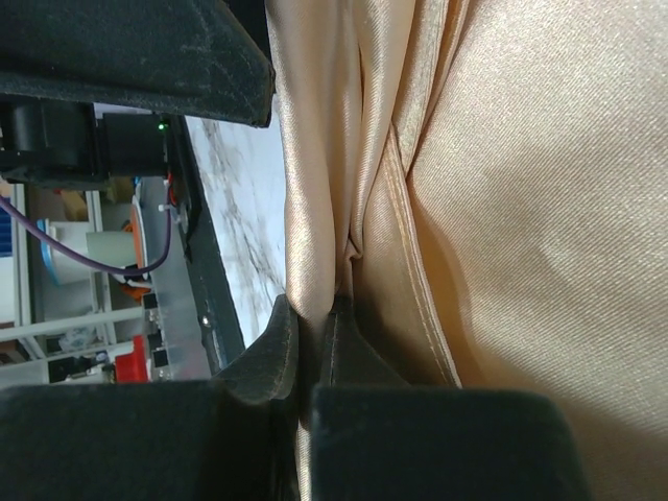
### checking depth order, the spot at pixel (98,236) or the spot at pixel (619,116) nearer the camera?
That's the spot at pixel (619,116).

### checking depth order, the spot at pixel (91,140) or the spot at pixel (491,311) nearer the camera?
That's the spot at pixel (491,311).

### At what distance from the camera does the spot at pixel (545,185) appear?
Approximately 3.2 inches.

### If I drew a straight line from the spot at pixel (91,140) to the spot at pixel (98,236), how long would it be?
roughly 19.1 inches

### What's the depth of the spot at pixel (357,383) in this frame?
2.9 inches or so.

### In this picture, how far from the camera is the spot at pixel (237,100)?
About 3.2 inches.

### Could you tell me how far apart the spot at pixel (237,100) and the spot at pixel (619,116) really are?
They're about 2.7 inches apart.

